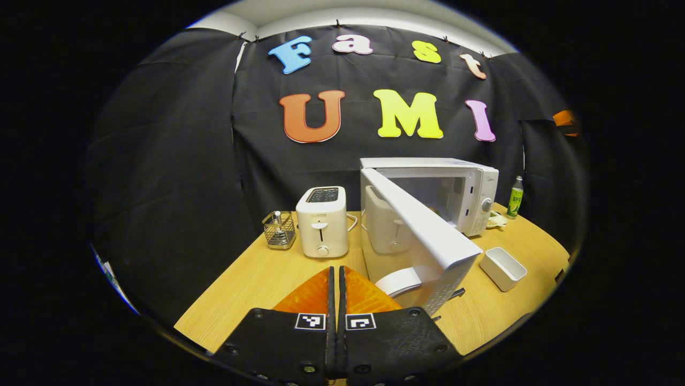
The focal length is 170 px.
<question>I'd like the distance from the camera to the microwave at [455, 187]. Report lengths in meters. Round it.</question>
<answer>roughly 0.45 m</answer>
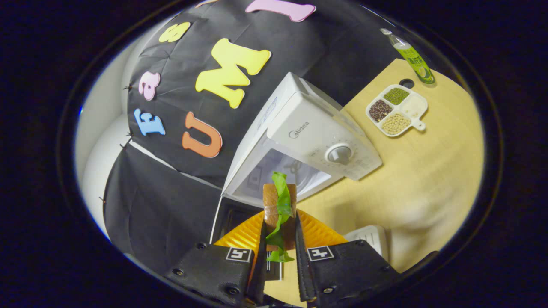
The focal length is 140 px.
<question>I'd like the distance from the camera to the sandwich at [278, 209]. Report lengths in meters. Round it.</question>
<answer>roughly 0.12 m</answer>
